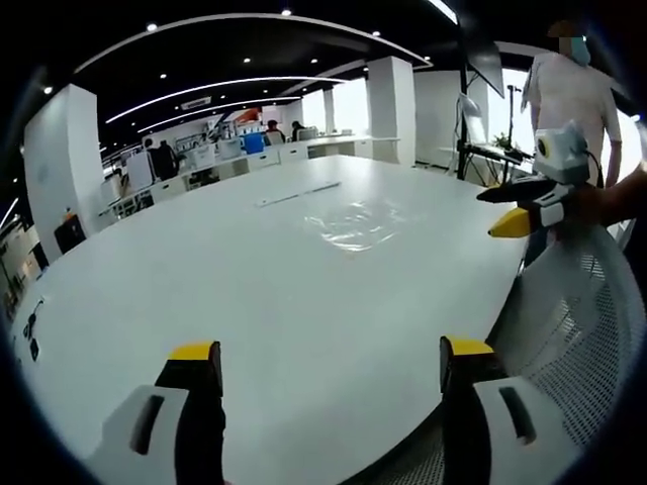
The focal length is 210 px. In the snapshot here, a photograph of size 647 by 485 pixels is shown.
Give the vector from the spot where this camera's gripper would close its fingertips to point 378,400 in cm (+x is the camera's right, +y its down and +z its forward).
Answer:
(4.5, 8.3, 2.0)

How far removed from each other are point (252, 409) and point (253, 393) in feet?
0.057

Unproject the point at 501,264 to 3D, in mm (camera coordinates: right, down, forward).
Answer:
(296, 34, 278)

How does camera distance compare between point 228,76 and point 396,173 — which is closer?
point 396,173

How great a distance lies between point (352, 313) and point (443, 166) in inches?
206.30

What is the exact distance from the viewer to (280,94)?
5.616m

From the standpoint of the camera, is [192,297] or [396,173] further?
[396,173]

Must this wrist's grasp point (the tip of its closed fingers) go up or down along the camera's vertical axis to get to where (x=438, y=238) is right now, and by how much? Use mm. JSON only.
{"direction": "up", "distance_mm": 61}

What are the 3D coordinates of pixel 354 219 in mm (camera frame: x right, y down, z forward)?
(54, -53, 458)

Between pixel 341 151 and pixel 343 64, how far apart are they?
9.561 ft

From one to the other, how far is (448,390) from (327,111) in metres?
6.940

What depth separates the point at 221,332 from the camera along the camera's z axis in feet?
0.706

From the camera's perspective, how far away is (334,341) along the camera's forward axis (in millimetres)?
206

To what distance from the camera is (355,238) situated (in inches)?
15.23

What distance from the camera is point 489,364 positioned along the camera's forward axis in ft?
0.205

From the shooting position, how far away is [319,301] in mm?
257

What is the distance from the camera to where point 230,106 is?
5.105 meters

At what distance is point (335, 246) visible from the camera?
370 mm

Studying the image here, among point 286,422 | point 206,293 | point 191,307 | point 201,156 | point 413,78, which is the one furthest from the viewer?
point 413,78

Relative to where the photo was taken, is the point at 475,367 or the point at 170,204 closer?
the point at 475,367

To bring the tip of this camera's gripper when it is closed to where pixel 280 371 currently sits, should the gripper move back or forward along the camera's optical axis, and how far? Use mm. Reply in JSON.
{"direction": "forward", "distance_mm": 52}

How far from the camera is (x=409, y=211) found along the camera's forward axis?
1.581 feet

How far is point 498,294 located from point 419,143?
5447 mm

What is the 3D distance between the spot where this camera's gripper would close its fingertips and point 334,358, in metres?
0.087

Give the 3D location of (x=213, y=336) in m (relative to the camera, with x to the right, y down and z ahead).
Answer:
(-0.136, 0.109, 0.209)

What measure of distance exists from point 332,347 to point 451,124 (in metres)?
5.280

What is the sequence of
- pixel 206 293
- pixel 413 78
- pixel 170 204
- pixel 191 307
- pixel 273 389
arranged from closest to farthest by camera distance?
pixel 273 389 < pixel 191 307 < pixel 206 293 < pixel 170 204 < pixel 413 78
